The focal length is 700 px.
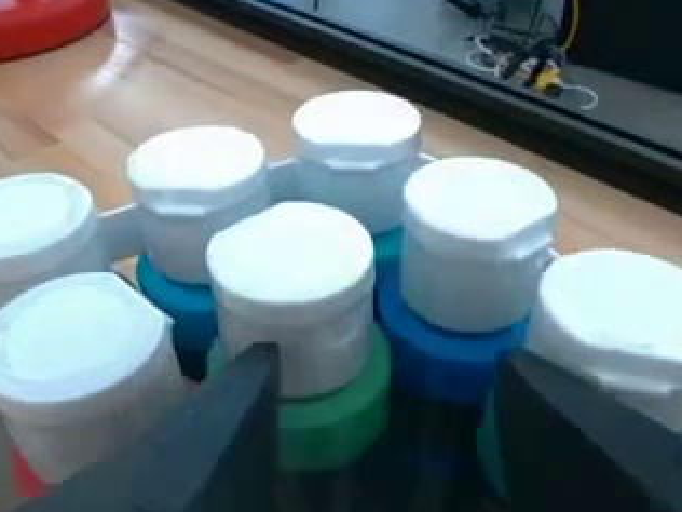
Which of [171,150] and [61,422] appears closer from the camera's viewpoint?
[61,422]

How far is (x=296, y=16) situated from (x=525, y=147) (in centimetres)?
18.5

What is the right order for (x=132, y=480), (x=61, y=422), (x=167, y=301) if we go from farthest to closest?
(x=167, y=301)
(x=61, y=422)
(x=132, y=480)

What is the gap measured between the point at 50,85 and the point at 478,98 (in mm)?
244

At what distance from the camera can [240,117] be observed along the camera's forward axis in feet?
1.23

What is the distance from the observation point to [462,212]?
107mm

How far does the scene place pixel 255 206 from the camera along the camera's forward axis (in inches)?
4.96

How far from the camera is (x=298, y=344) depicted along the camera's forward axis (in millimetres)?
101

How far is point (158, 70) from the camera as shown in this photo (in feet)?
1.39

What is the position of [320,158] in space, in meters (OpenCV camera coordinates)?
(-0.004, -0.018, 0.133)

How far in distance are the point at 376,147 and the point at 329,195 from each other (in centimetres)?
1.3

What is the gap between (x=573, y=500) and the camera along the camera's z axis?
0.257 ft

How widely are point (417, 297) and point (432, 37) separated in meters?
2.62

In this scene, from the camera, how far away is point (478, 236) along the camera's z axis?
10.3 cm

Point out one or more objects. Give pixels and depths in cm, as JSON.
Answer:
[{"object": "green-labelled bottle", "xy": [322, 418], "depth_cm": 10.7}]

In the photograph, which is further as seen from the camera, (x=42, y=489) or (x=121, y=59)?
(x=121, y=59)

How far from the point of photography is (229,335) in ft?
0.34

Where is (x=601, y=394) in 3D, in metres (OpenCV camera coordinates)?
(0.032, 0.017, 0.086)
